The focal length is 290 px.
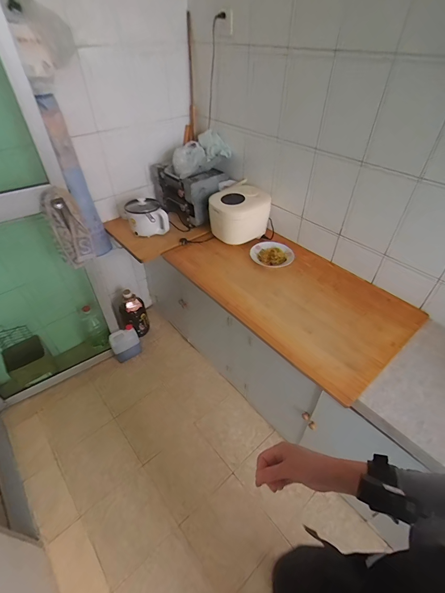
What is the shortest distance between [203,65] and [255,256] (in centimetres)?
94.5

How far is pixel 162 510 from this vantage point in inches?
49.09

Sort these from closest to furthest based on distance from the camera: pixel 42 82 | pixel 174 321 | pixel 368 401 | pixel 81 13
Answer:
pixel 368 401, pixel 42 82, pixel 81 13, pixel 174 321

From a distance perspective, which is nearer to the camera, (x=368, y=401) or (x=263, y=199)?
(x=368, y=401)

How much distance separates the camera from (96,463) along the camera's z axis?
139.3 cm

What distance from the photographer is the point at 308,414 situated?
120.8 centimetres

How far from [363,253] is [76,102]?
140.2 centimetres

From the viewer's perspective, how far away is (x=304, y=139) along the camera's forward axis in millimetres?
1224

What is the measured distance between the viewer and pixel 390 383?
93.8cm

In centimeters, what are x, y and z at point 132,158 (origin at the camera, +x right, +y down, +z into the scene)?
(-47.9, -73.3, 155.6)

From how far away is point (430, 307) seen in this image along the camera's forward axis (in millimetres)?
1154

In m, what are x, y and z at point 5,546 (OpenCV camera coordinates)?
(-0.660, 0.760, 0.888)

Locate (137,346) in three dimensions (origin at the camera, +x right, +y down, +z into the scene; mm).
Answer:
(-525, 309, 1816)

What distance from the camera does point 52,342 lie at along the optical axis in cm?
172.7

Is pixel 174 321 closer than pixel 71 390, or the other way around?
pixel 71 390

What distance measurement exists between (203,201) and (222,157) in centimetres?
26.9

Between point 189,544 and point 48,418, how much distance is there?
0.936 m

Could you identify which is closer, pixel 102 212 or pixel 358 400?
pixel 358 400

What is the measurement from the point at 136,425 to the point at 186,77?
1809 mm

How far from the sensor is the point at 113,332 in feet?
5.606

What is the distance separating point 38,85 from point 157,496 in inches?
67.76

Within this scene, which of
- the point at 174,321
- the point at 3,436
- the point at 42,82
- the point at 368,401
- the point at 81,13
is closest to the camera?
the point at 368,401

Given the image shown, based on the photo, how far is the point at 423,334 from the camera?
1088 mm
